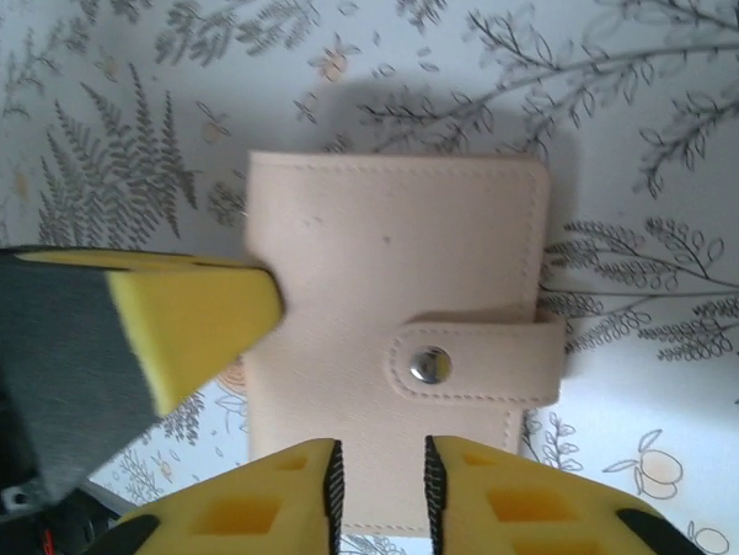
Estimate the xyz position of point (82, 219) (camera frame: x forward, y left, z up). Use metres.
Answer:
(0.258, 0.154, 0.031)

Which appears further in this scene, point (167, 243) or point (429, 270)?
point (167, 243)

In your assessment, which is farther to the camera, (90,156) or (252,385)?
(90,156)

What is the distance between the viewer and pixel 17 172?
0.291 metres

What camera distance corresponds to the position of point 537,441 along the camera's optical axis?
0.449 feet

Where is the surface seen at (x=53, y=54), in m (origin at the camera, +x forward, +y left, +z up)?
(0.243, 0.160, 0.113)

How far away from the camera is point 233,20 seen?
171 mm

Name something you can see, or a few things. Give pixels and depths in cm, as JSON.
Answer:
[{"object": "metal snap", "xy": [427, 366], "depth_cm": 12.2}]

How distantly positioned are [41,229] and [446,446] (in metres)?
0.299

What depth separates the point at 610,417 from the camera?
0.124m

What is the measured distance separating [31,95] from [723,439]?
340 millimetres

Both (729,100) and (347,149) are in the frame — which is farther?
(347,149)

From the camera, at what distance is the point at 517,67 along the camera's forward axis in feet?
0.396

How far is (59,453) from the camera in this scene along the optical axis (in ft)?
0.352

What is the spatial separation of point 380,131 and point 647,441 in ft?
0.370

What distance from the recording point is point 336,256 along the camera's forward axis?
0.128 metres

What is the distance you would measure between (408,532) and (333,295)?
77 millimetres

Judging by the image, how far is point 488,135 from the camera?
0.128 metres
